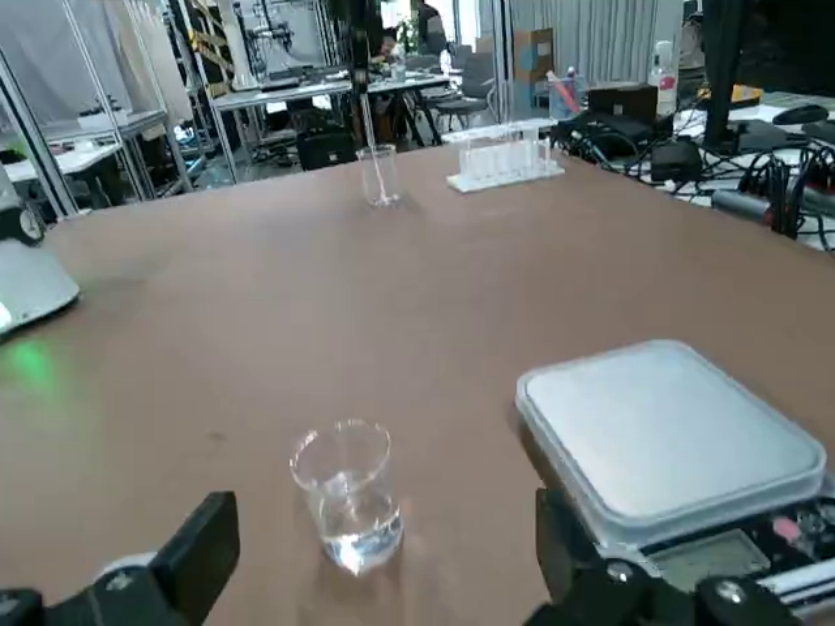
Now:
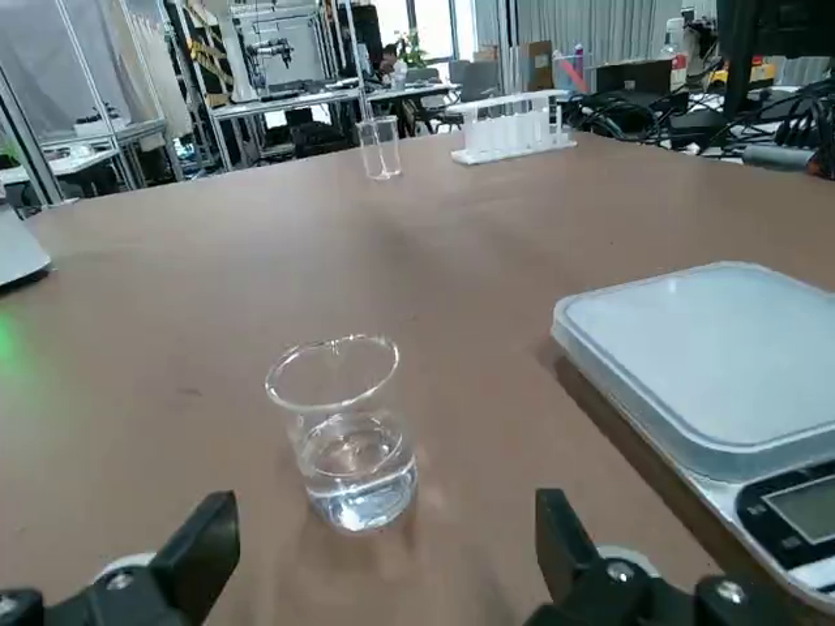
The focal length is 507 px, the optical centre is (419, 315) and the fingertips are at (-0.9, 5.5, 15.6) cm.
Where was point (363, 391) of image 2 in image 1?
[364, 474]
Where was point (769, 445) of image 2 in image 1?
[654, 521]
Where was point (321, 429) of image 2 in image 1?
[330, 488]
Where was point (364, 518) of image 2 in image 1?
[363, 558]
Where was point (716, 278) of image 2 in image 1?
[652, 358]
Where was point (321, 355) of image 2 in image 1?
[331, 434]
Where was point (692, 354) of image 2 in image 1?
[617, 435]
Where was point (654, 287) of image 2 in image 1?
[601, 365]
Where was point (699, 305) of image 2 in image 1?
[633, 386]
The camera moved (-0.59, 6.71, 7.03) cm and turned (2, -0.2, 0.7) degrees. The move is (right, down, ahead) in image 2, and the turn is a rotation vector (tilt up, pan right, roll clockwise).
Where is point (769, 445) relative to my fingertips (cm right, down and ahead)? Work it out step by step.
Match in image 1: (654, 521)
Lens distortion: small
With the camera's turn undone = (654, 521) rotated by (-2, 0.2, -0.7) degrees = (662, 539)
Shift in x = 662 - 769 = -107 px
Pixels from centre = 662 - 419 = 243 px
Depth = (focal length * move right - pixels from centre * move ahead) / shift = (507 * (-0.59) - 243 * 7.03) / (-107) = (-299.13 - 1708.29) / (-107) = -2007.42 / (-107) = 18.8 cm
Right of the camera = (x - centre x) * depth / focal length = (769 - 419) * 18.8 / 507 = 13.0 cm
Down from the camera = (y - centre y) * depth / focal length = (445 - 315) * 18.8 / 507 = 4.8 cm
From the fingertips = (right, down, depth) - fingertips = (13.0, 4.8, 18.8) - (-0.9, 5.5, 15.6) = (13.9, -0.7, 3.2) cm
Is that point where the fingertips would close? no
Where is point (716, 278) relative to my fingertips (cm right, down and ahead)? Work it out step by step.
Match in image 1: (652, 358)
Lens distortion: small
With the camera's turn undone = (652, 358) rotated by (-2, 0.2, -0.7) degrees = (656, 373)
Shift in y = 373 - 278 = 95 px
Pixels from centre = 373 - 315 = 58 px
Depth = (focal length * move down - pixels from centre * move ahead) / shift = (507 * 6.71 - 58 * 7.03) / 95 = (3401.97 - 407.74) / 95 = 2994.23 / 95 = 31.5 cm
Right of the camera ≈ 18.7 cm
Down from the camera ≈ -2.3 cm
From the fingertips = (right, down, depth) - fingertips = (18.7, -2.3, 31.5) - (-0.9, 5.5, 15.6) = (19.6, -7.8, 15.9) cm
Is that point where the fingertips would close? no
